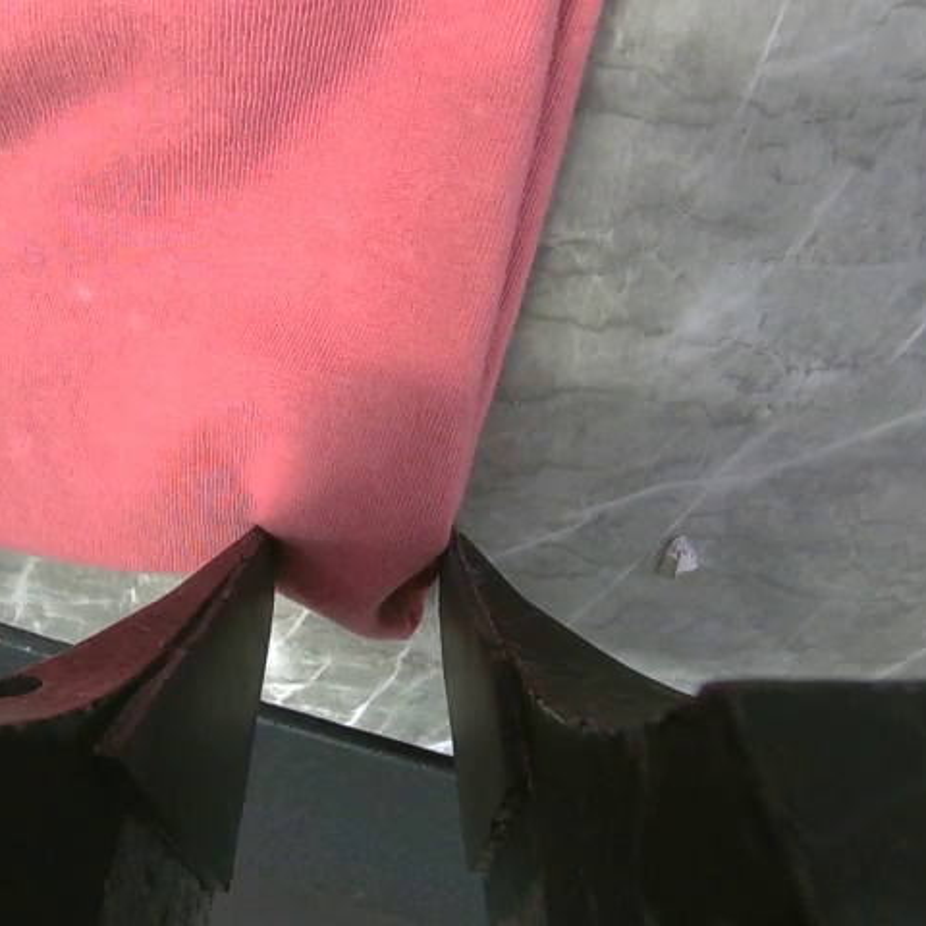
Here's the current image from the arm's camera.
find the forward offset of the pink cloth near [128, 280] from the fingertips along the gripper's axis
Around 2.2 centimeters forward.
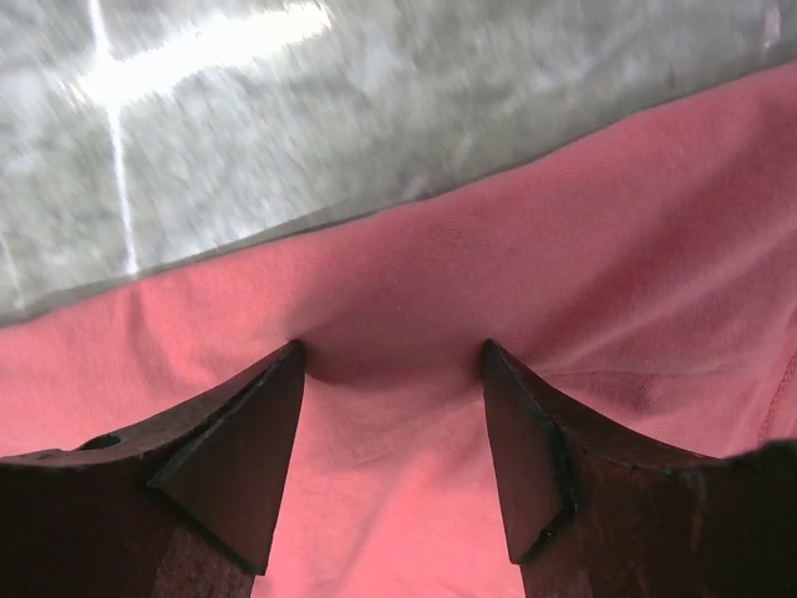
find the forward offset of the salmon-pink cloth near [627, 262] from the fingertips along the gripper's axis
Around 0.8 centimeters forward.
